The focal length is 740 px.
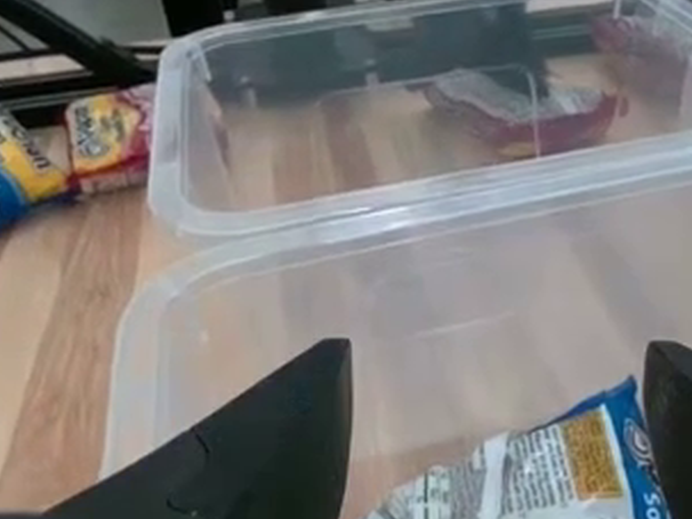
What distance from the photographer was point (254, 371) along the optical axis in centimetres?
24.0

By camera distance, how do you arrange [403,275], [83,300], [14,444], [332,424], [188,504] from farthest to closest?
[83,300]
[14,444]
[403,275]
[332,424]
[188,504]

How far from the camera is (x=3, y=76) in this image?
2.540 ft

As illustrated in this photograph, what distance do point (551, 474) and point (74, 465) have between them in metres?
0.237

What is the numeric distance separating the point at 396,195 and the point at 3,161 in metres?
0.405

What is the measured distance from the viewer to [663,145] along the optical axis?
24.6 cm

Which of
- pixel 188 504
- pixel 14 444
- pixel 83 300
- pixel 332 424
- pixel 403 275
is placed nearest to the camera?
pixel 188 504

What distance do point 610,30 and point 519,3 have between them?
0.192ft

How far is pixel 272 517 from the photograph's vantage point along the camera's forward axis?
71mm

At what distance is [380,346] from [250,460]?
0.629ft

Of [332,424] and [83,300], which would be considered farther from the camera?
[83,300]

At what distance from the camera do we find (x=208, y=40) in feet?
1.254

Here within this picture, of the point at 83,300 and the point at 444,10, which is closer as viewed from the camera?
the point at 444,10

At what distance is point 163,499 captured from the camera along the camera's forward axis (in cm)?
6.4

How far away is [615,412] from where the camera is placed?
0.242 m

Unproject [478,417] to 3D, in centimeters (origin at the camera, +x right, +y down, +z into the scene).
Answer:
(5.7, 6.7, 30.9)

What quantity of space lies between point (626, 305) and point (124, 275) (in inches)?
12.85

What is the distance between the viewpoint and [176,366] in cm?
19.8

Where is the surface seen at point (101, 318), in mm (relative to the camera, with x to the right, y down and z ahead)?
(-142, 35, 453)

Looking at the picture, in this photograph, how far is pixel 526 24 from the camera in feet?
1.324

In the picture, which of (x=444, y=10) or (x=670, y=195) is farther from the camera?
(x=444, y=10)

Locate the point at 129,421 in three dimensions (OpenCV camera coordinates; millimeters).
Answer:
(-50, 38, 179)

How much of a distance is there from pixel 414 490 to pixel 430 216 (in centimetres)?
9.0
